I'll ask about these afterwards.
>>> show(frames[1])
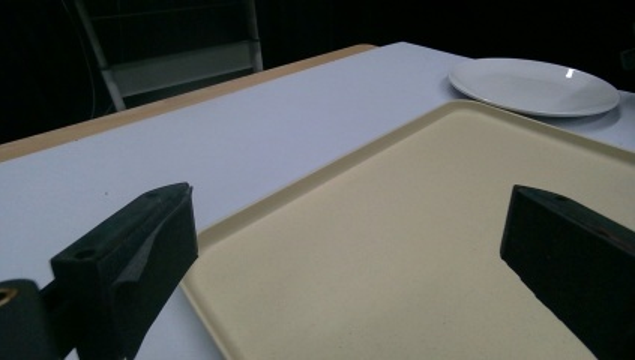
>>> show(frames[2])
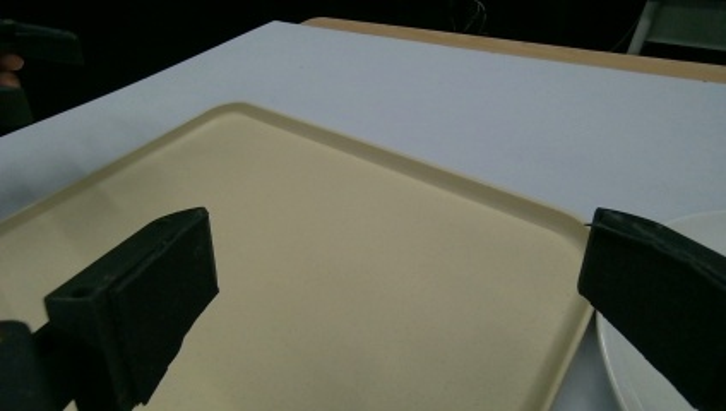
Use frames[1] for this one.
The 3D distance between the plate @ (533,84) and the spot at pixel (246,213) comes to 45 centimetres.
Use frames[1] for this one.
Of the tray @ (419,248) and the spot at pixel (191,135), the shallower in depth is the tray @ (419,248).
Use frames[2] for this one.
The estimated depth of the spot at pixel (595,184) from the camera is 26 centimetres.
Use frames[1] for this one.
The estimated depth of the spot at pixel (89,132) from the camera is 44 centimetres.
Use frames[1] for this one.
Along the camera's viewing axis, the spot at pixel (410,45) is 66 centimetres out.
